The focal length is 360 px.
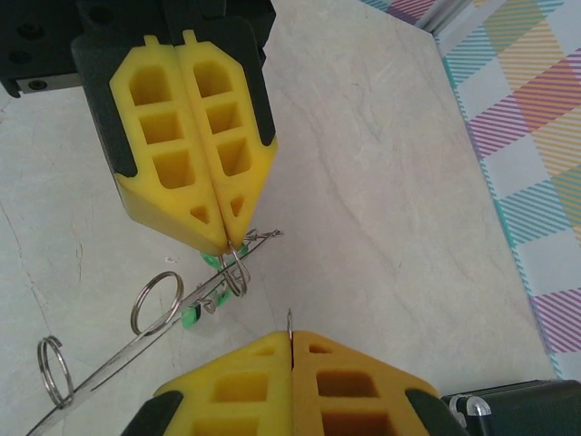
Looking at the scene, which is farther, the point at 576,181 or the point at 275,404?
the point at 576,181

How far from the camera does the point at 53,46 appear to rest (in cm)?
11.0

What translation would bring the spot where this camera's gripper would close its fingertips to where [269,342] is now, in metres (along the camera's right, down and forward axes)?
(-0.006, -0.006, -0.009)

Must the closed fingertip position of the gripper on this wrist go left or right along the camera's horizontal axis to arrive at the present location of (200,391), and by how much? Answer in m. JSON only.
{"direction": "left", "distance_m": 0.017}

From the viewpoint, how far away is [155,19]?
10.1cm

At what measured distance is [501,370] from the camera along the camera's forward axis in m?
0.465

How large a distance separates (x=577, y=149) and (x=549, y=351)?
317 mm

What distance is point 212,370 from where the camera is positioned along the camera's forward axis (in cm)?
7.2

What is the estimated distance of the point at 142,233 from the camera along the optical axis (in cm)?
31.8

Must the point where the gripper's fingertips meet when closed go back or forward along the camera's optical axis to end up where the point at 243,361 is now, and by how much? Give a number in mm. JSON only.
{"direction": "back", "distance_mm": 18}

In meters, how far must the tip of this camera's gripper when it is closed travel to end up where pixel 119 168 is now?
0.067

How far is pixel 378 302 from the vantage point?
0.413m

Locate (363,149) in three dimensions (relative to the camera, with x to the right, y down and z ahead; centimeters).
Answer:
(10.9, -9.9, 50.5)

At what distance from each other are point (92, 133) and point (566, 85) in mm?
686

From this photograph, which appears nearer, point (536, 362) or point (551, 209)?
point (536, 362)

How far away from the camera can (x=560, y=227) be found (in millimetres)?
557

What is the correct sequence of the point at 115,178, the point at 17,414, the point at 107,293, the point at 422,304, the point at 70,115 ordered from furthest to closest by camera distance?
the point at 422,304 > the point at 70,115 > the point at 107,293 > the point at 17,414 > the point at 115,178

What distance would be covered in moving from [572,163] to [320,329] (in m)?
0.493

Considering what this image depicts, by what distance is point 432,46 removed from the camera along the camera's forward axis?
0.735 m

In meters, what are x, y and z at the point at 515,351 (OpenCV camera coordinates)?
(0.318, 0.183, 0.491)

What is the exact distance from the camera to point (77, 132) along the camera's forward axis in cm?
32.5

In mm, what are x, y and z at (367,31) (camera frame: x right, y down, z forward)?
(145, -337, 636)

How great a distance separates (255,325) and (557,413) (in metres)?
0.345

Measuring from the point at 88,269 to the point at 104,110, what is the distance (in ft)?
0.770

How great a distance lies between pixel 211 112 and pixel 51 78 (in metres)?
0.062

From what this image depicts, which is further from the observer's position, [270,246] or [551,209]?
[551,209]

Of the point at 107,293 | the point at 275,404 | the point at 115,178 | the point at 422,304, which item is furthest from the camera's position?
the point at 422,304
